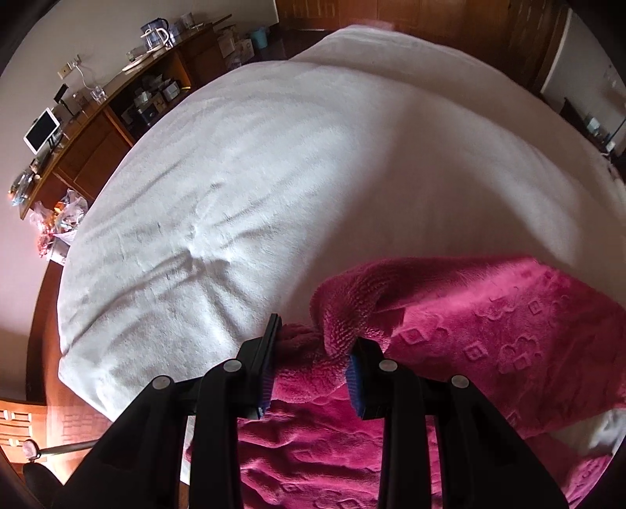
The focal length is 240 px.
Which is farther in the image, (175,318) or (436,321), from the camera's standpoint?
(175,318)

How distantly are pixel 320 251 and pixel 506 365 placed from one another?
239 mm

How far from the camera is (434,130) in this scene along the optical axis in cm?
27.0

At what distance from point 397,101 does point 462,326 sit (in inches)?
12.27

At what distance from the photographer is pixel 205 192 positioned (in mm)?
294

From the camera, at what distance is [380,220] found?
0.259 meters

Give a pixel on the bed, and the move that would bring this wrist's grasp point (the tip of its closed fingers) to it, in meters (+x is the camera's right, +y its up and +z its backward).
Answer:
[273, 176], offset (-0.048, 0.138, -0.156)

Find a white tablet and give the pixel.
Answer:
(40, 130)

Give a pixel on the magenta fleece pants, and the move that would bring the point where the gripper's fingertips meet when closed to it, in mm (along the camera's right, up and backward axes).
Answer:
(488, 336), offset (177, -43, -54)

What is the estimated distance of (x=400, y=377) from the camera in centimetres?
7.2

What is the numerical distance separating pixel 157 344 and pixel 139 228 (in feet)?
0.564

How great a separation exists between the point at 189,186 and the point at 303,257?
193mm

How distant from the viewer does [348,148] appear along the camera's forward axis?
0.917 ft

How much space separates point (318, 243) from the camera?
264 mm

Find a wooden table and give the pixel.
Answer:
(90, 132)

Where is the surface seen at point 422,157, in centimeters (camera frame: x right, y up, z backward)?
(14.0, 12.8, -26.5)

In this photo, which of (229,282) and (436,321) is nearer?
(436,321)

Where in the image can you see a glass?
[98,93]

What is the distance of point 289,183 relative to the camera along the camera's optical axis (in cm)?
28.3

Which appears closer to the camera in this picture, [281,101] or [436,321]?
[436,321]

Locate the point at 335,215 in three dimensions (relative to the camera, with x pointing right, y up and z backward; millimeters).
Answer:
(26, 49, -268)

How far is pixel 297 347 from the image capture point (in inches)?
4.19

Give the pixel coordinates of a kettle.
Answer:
(156,33)
